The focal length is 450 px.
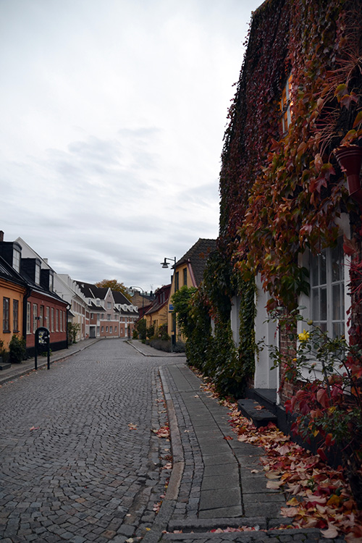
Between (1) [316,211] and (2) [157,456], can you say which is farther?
(2) [157,456]

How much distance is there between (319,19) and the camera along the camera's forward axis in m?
5.05

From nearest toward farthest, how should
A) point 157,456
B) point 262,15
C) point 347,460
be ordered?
point 347,460 < point 157,456 < point 262,15

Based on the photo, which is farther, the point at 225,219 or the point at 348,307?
the point at 225,219

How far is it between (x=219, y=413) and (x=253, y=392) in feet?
2.46

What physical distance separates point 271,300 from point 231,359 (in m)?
3.92

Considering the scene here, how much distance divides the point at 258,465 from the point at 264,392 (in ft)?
9.20

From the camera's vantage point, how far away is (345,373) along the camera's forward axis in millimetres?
4035

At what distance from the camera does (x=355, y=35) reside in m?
4.58

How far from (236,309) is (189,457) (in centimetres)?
532

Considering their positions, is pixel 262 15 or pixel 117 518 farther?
pixel 262 15

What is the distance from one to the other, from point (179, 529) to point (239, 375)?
5410mm

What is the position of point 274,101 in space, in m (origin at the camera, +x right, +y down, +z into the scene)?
(1.63, -2.95, 7.87)

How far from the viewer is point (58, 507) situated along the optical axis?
414cm

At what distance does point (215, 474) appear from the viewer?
471cm

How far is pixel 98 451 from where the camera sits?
5.99 meters

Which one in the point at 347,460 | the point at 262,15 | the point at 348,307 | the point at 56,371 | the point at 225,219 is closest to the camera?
the point at 347,460

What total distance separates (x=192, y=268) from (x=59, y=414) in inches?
795

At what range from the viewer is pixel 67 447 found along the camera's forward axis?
6.12 metres

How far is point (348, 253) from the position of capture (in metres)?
3.88

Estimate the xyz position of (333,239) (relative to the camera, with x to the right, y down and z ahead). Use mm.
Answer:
(1521, -322, 4523)

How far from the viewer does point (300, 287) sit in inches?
215

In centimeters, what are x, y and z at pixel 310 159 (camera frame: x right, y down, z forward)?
(140, -120, 487)
